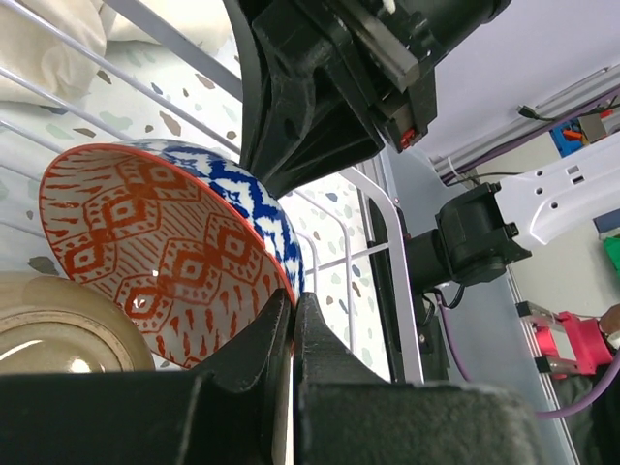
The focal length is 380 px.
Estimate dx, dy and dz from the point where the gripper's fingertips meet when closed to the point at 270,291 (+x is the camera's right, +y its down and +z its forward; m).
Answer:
(-0.011, -0.001, 0.014)

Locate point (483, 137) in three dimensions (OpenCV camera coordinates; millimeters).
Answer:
(312, -183, 698)

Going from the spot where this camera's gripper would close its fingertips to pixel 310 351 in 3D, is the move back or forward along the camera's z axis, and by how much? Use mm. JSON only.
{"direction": "back", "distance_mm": 61}

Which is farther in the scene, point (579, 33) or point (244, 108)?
point (579, 33)

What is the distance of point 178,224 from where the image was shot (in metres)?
0.174

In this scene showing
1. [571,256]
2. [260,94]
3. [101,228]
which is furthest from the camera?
[571,256]

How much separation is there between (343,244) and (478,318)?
330 mm

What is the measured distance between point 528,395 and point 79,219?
2.411ft

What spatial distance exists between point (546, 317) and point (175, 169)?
981 mm

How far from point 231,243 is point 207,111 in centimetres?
20.9

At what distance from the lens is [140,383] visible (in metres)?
0.033

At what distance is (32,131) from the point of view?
21.8 cm

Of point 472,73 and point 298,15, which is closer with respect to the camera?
point 298,15

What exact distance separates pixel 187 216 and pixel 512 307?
0.781 metres

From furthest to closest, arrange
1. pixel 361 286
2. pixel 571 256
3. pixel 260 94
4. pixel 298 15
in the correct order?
pixel 571 256 → pixel 361 286 → pixel 260 94 → pixel 298 15

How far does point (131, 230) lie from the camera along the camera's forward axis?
0.568 feet

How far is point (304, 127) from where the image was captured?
0.442ft

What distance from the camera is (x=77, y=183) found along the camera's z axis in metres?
0.147

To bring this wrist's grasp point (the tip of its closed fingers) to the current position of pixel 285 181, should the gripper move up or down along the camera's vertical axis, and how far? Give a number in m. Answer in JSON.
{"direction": "up", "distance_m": 0.051}

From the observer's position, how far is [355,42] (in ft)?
0.345

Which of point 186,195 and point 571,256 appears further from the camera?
point 571,256

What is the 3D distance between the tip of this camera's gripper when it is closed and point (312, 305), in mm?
27

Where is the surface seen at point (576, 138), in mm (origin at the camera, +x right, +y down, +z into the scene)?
(1627, -609, 2330)

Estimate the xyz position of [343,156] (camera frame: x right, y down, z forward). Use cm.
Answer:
(1.4, -3.9, 18.9)

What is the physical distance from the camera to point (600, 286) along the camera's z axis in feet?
6.281

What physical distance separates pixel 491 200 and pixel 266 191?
29.9 centimetres

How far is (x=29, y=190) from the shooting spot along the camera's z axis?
0.205m
